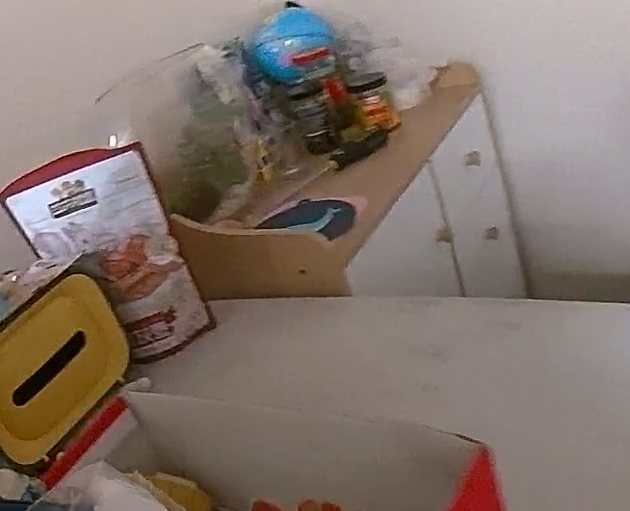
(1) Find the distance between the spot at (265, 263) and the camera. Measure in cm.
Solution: 78.1 cm
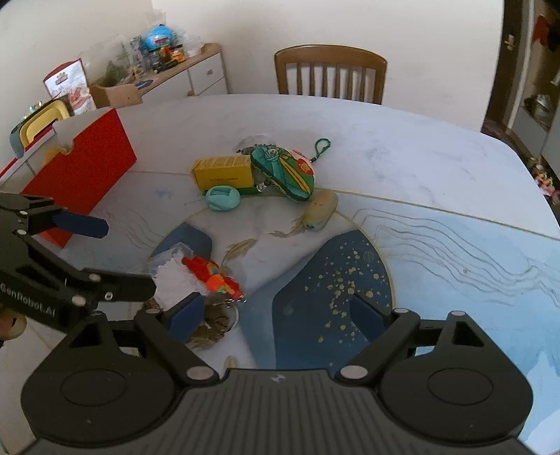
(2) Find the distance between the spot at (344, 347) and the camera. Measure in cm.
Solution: 18.6 cm
